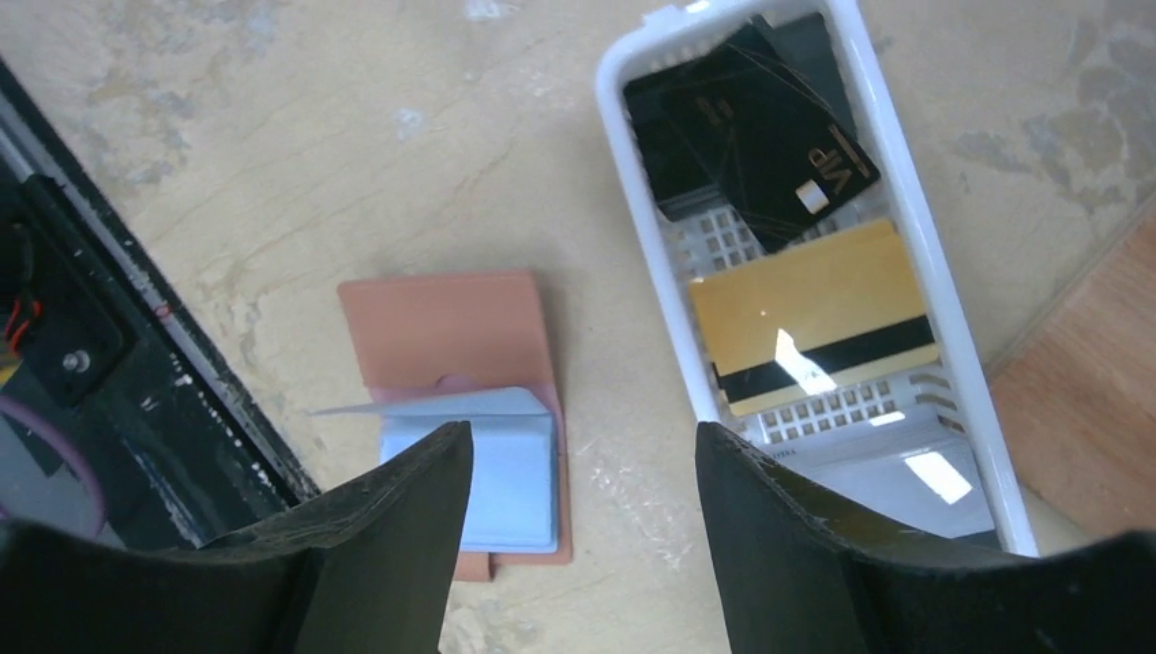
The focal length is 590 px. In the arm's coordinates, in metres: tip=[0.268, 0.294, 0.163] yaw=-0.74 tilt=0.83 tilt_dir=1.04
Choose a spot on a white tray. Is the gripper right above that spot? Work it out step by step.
White tray: at (695, 245)
Spot straight below the gripper: (652, 384)
Offset right in the image: about 0.023 m
Offset up in the image: about 0.064 m
Image right, in the arm's axes = (cos(yaw), sin(yaw)) = (cos(-0.74), sin(-0.74)) = (0.738, -0.674)
Image up, in the arm's axes = (-sin(yaw), cos(yaw)) = (0.674, 0.738)
Move = offset right * image right + offset up * image up = 0.023 * (0.738, -0.674) + 0.064 * (0.674, 0.738) = (0.060, 0.032) m
Goal = tip + move = (0.268, 0.294) + (0.060, 0.032) = (0.328, 0.326) m
Length of the move = sqrt(0.060^2 + 0.032^2) = 0.068 m
Lined up (within 0.02 m)? 0.068 >= 0.02, so no
